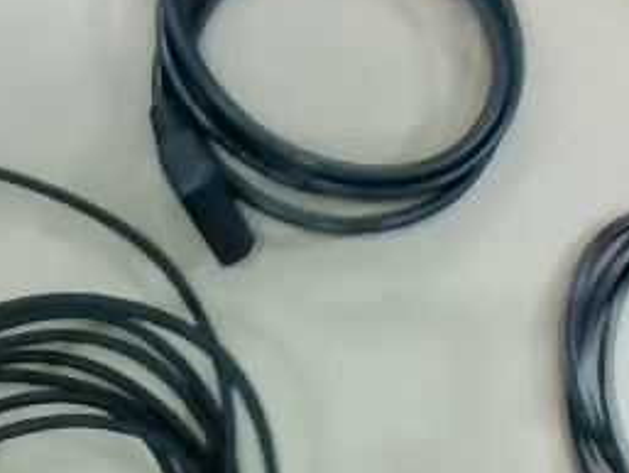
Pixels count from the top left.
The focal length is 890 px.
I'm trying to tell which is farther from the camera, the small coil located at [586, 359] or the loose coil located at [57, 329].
the small coil
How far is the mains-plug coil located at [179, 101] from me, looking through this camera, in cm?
31.1 cm
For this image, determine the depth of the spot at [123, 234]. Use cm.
29.3 cm
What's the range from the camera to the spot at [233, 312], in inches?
12.1 in
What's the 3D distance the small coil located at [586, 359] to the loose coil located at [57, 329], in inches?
8.0 in
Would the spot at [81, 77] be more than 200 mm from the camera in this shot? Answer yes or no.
yes
